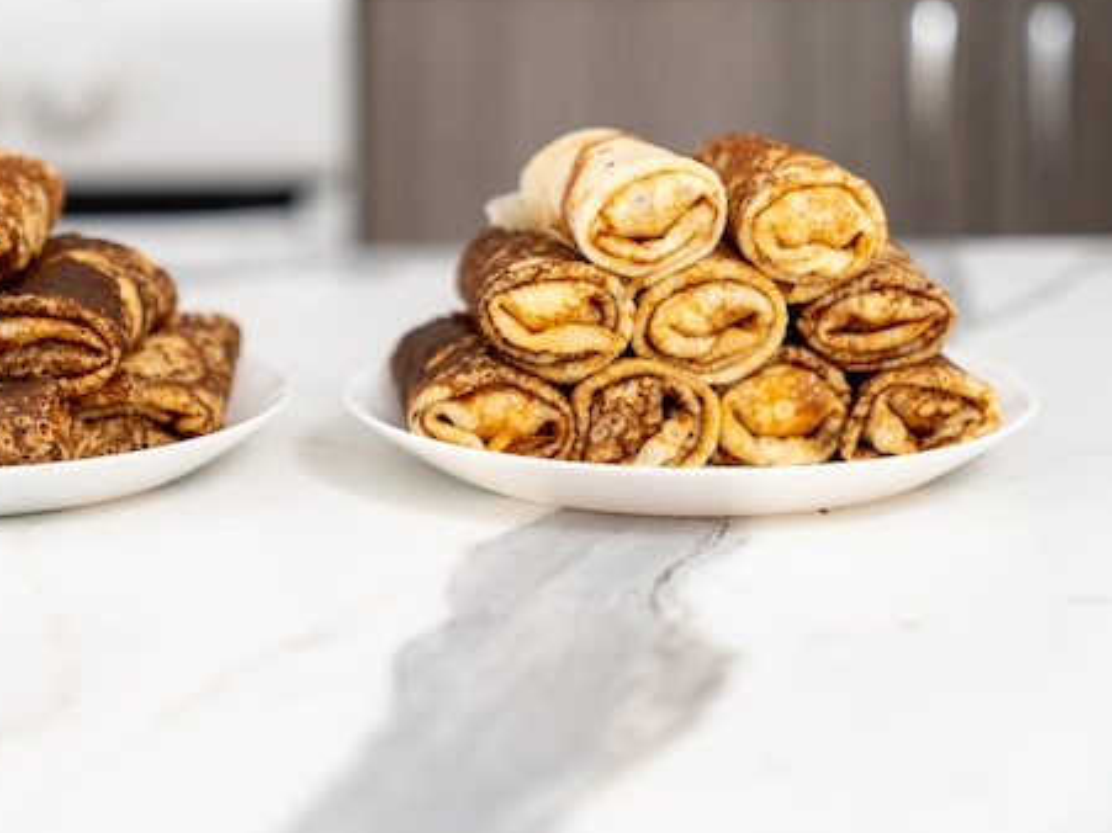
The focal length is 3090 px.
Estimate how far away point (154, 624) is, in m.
0.89
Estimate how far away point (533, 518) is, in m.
0.99
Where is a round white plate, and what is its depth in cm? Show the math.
Location: (689, 479)
Edge pixels: (348, 405), (1024, 425)
Size in the image = √((1024 − 348)² + (425 − 405)²) = 676 px
Actual size ≈ 21.3 cm
Distance = focal length × actual size ÷ size in the image = 3090 × 21.3 ÷ 676 = 97.4 cm
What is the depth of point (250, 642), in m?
0.88
